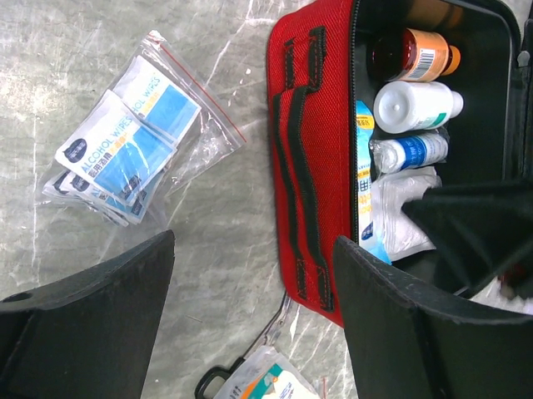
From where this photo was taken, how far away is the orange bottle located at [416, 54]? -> The orange bottle located at [416, 54] sits about 27 centimetres away.
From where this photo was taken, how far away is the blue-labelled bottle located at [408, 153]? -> The blue-labelled bottle located at [408, 153] sits about 30 centimetres away.
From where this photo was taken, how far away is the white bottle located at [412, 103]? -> The white bottle located at [412, 103] sits about 28 centimetres away.
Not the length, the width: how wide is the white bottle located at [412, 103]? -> That'd be about 4 centimetres.
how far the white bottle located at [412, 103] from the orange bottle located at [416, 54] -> roughly 4 centimetres
